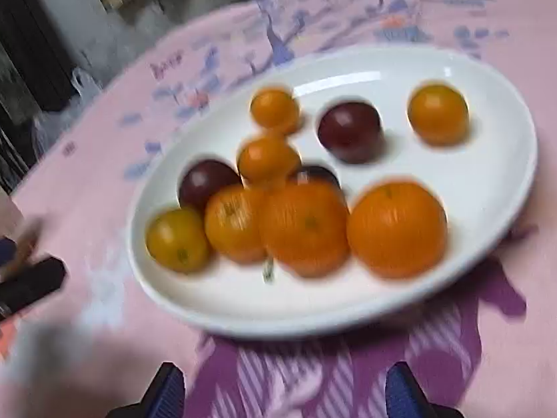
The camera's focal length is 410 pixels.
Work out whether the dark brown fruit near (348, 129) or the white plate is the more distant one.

That would be the dark brown fruit.

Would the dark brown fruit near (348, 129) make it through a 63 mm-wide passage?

Yes

